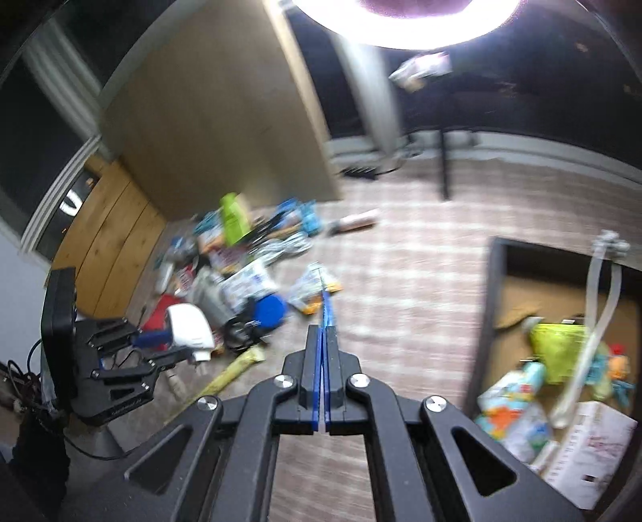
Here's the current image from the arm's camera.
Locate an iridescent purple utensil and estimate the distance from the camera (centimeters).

I don't see any iridescent purple utensil in this image.

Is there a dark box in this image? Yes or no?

yes

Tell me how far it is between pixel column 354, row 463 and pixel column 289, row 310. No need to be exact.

The distance is about 21 centimetres.

